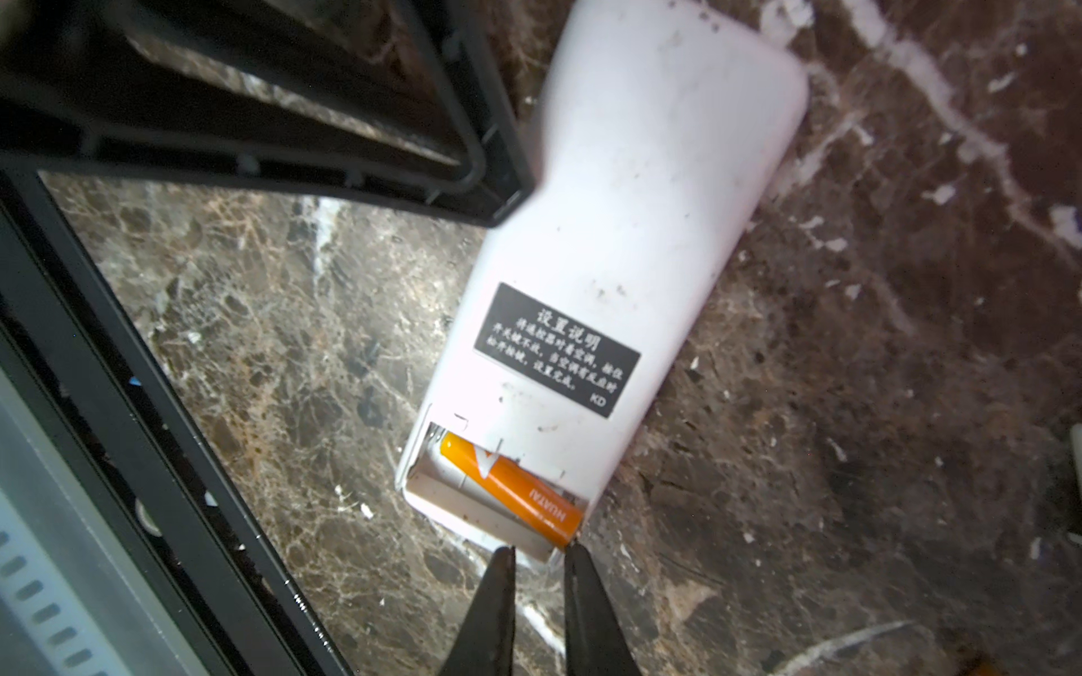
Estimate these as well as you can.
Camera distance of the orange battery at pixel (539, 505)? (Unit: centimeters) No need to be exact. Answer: About 10cm.
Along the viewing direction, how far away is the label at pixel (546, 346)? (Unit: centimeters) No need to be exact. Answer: It's roughly 9cm from the lens.
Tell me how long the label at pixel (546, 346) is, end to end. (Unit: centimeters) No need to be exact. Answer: Estimated 4cm.
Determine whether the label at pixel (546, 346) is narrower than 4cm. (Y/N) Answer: Y.
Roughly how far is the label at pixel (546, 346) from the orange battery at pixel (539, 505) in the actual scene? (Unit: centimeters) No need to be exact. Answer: About 4cm apart.
